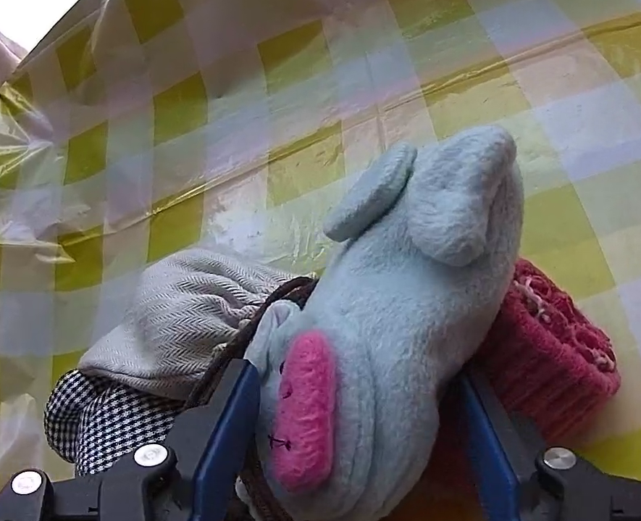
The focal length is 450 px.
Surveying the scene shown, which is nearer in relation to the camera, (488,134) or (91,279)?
(488,134)

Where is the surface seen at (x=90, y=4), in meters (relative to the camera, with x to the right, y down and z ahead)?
(-0.237, -0.254, 0.353)

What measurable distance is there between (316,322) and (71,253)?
0.332 metres

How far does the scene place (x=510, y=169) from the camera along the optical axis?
0.107 m

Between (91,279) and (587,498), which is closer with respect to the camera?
(587,498)

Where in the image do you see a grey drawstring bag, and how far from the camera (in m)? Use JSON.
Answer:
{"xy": [187, 319], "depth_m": 0.160}

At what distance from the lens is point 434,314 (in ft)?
0.329

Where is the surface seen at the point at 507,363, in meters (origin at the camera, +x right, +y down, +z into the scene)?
(0.049, 0.028, 0.109)

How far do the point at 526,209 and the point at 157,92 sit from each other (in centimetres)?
33.3

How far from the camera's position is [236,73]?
1.139ft

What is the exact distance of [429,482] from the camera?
0.476 ft

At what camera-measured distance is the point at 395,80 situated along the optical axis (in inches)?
10.81

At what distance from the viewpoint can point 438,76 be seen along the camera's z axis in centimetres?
25.6

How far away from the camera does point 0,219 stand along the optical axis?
1.129 ft

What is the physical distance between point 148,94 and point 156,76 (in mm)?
19

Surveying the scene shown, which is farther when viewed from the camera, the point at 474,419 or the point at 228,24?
the point at 228,24

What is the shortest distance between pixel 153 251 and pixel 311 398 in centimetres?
25.9

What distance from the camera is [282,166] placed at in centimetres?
28.7
